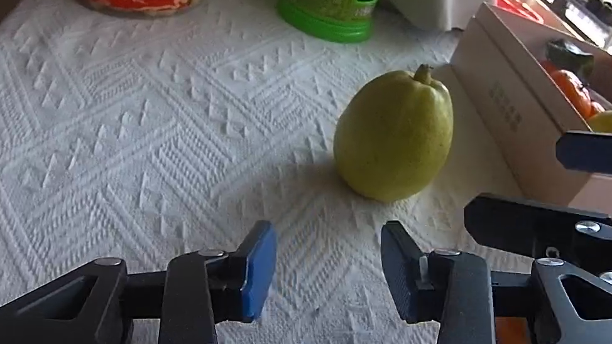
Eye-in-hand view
Is the left half of the image free of the part of the box seen at (x=514, y=96)?
yes

Is a small leftward camera yaw a good way to centre the box seen at (x=514, y=96)?
no

